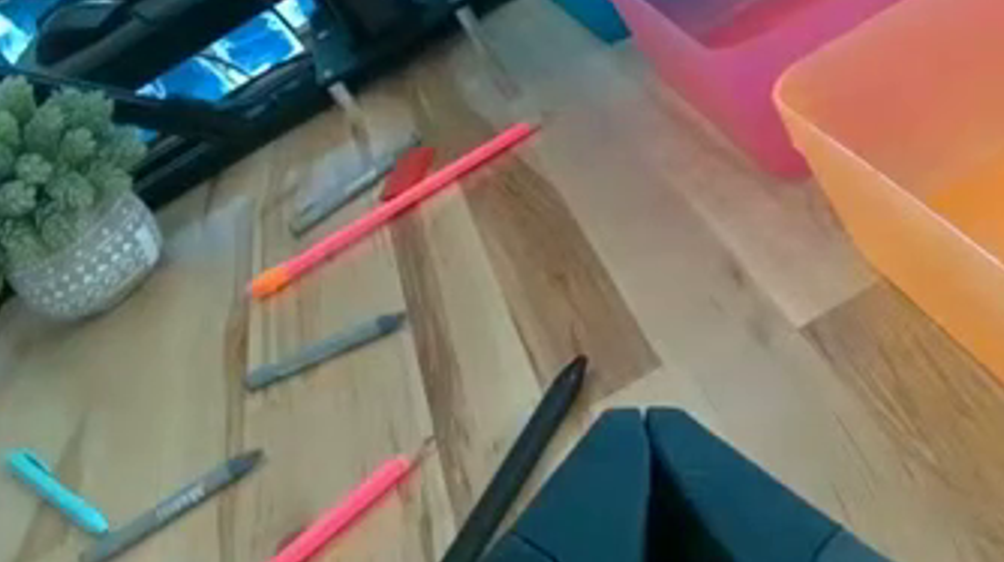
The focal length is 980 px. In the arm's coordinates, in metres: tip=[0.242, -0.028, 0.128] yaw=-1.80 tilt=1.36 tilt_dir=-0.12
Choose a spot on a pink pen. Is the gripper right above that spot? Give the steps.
Pink pen: pixel (398, 470)
Where the gripper would land: below the picture
Offset right in the picture ≈ -0.146 m
Offset up in the picture ≈ 0.181 m
Picture right, in the arm's axes = (cos(yaw), sin(yaw)) = (cos(-1.80), sin(-1.80)) = (-0.227, -0.974)
Picture up, in the arm's axes = (-sin(yaw), cos(yaw)) = (0.974, -0.227)
Move = offset right * picture right + offset up * picture up = -0.146 * (-0.227, -0.974) + 0.181 * (0.974, -0.227) = (0.209, 0.101) m
New position = tip + move = (0.242, -0.028) + (0.209, 0.101) = (0.451, 0.073) m
Distance to move = sqrt(0.209^2 + 0.101^2) = 0.232 m
Lined up (within 0.02 m)? 0.232 >= 0.02, so no
